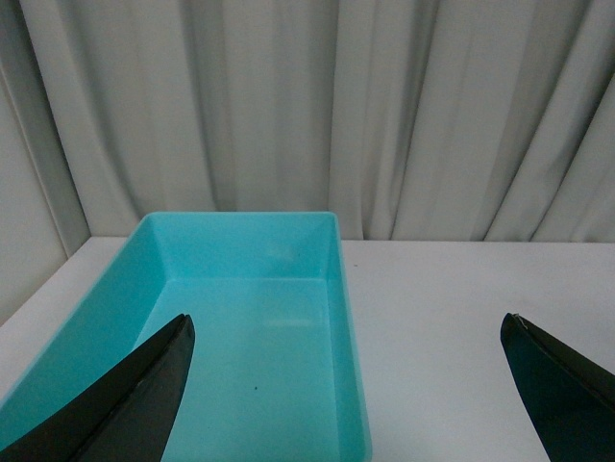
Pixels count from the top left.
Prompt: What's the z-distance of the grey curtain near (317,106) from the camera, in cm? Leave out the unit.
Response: 50.9

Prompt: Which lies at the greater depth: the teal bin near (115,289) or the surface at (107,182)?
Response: surface at (107,182)

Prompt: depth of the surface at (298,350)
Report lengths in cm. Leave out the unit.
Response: 41.9

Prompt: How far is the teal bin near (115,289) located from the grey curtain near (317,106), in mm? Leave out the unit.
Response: 331

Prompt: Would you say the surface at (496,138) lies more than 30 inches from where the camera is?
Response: no

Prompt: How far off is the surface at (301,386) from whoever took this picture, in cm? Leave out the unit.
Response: 37.8

